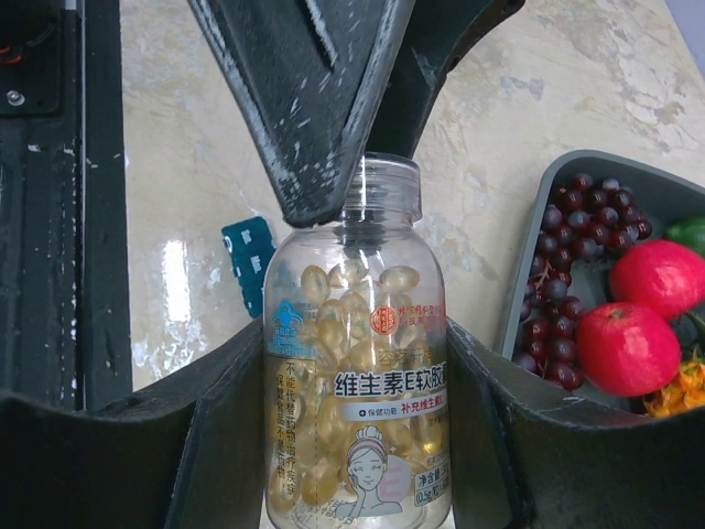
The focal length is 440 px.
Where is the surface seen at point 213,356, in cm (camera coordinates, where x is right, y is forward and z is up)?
(-3.5, 10.1, -2.0)

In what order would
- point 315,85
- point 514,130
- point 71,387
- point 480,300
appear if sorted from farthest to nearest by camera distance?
point 514,130
point 480,300
point 71,387
point 315,85

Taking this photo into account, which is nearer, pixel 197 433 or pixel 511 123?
pixel 197 433

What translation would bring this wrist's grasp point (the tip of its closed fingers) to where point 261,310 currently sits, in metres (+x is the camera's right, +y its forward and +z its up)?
(-0.081, 0.210, -0.014)

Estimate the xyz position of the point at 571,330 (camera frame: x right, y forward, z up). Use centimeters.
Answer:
(18.3, 37.5, -5.1)

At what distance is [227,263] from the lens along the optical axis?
0.39 m

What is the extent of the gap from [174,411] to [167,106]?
443mm

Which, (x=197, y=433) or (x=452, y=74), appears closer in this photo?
(x=197, y=433)

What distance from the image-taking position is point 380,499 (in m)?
0.10

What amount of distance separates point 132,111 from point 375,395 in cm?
43.9

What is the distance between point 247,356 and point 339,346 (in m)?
0.02

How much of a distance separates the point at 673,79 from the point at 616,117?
0.12m

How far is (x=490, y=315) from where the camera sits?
1.354ft

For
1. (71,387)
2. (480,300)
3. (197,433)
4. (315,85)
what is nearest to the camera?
(197,433)

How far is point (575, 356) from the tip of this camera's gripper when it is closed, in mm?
292

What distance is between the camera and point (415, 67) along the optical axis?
14.2cm

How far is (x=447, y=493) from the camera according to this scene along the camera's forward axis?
0.360 feet

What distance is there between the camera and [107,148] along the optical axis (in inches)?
16.13

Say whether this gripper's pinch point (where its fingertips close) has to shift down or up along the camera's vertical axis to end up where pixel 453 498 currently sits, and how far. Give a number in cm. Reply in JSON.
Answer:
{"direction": "down", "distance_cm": 4.1}

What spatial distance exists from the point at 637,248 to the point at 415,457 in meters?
0.39

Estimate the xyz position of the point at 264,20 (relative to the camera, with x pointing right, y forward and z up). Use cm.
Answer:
(-2.0, 9.1, 5.3)

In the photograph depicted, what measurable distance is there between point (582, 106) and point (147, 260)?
50.7 centimetres

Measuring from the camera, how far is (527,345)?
0.37 metres

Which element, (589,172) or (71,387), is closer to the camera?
(71,387)

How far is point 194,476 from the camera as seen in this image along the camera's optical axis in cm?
6.9

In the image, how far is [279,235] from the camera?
406 mm

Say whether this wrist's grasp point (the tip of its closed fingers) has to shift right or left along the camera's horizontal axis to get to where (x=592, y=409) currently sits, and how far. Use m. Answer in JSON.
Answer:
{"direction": "right", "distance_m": 0.040}
